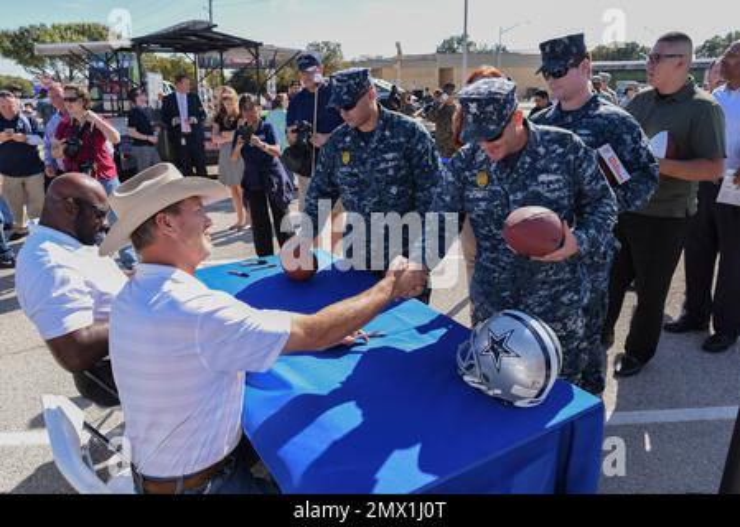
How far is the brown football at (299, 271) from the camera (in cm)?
293.2
